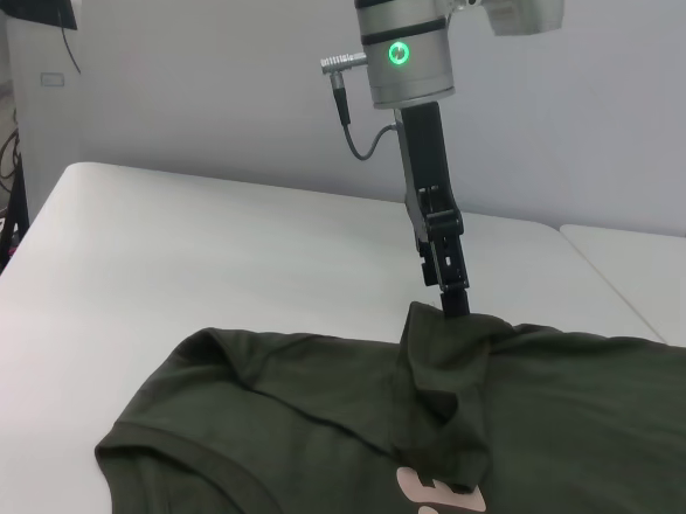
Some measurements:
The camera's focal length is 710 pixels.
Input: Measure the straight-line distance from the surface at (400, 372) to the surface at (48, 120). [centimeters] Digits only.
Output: 114.2
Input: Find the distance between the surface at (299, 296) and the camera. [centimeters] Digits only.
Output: 61.5
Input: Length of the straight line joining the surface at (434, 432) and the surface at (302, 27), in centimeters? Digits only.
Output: 45.6
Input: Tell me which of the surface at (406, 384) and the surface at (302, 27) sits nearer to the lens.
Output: surface at (406, 384)
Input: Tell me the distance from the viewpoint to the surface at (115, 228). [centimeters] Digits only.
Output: 66.6
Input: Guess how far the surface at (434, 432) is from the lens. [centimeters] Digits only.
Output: 47.8
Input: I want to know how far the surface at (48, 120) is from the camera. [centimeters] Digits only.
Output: 142.0
